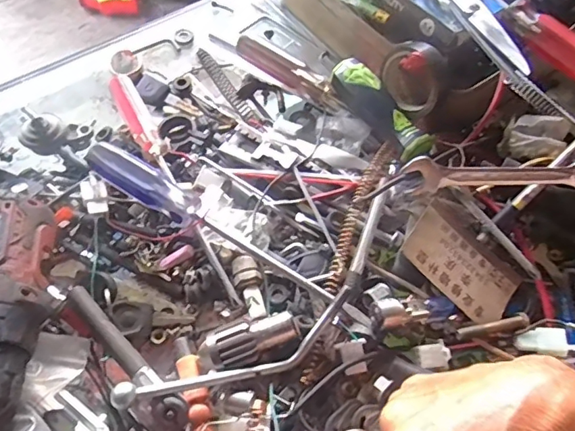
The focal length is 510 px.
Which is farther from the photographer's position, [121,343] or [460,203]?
[460,203]

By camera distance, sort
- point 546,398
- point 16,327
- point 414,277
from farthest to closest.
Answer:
point 414,277 > point 16,327 > point 546,398

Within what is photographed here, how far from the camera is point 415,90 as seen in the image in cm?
43.2

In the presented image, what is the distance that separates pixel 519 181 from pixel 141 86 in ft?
1.06

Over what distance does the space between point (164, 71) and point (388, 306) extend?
0.30 m

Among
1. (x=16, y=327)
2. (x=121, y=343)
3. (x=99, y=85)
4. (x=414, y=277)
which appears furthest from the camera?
(x=99, y=85)

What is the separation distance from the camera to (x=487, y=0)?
1.471ft

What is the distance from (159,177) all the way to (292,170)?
0.10 m

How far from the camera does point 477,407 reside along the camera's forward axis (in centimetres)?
25.3

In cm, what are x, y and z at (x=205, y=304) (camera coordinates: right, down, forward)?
(-5.8, 6.3, 36.1)

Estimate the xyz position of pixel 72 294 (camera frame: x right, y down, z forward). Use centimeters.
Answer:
(-14.3, 5.3, 34.2)

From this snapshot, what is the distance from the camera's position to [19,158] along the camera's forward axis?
419mm

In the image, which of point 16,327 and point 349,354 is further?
point 349,354

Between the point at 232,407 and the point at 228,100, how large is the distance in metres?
0.26

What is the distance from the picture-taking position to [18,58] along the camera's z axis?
1949 mm

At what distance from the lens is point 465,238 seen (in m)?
0.37

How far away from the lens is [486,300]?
35.9 cm

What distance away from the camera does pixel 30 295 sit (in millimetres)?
300

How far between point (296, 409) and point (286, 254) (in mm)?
111

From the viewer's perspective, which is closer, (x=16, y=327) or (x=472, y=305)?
(x=16, y=327)

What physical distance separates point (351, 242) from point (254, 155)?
0.11 meters

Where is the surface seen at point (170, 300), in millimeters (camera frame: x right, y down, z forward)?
(-83, 61, 363)

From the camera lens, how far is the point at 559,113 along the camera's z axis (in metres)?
0.43
